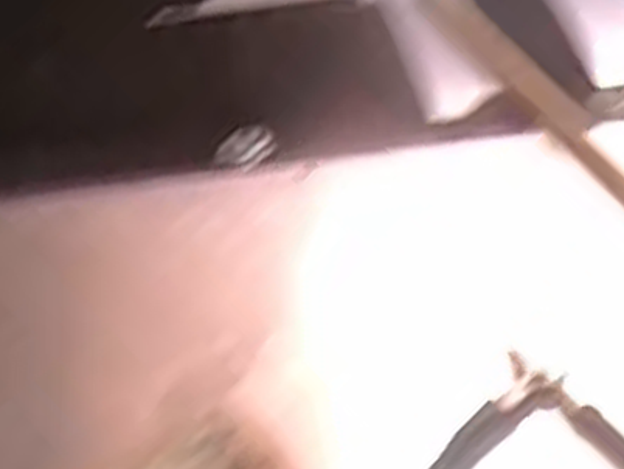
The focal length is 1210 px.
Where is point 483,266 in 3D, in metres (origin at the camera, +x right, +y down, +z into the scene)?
(0.143, 0.027, 1.009)

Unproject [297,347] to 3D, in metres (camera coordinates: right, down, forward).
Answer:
(-0.012, 0.089, 0.959)

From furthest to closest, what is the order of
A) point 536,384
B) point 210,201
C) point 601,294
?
point 210,201 > point 601,294 > point 536,384

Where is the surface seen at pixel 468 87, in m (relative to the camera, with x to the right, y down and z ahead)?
(0.154, -0.144, 1.201)

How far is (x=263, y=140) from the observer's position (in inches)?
45.69

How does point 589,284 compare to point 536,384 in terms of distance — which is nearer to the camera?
point 536,384

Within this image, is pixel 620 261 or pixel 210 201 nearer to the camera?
pixel 620 261

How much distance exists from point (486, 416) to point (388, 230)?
0.710ft

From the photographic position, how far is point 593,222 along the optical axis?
1027 millimetres

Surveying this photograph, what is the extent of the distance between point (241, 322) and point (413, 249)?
15.9 cm

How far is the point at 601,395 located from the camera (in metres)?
0.90

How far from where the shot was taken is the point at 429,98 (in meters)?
1.19

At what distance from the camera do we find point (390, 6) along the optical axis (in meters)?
1.31

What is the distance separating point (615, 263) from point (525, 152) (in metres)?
0.14

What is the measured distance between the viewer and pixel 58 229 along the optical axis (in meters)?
1.10

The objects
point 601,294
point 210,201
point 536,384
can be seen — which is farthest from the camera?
point 210,201

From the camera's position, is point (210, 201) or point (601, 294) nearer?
point (601, 294)

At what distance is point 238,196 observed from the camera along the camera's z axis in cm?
110.9

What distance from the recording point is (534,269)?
3.290 ft

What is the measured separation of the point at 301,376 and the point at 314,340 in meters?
0.04

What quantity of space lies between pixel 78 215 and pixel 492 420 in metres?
0.44

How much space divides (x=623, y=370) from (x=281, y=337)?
269 millimetres

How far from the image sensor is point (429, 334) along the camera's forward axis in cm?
95.0
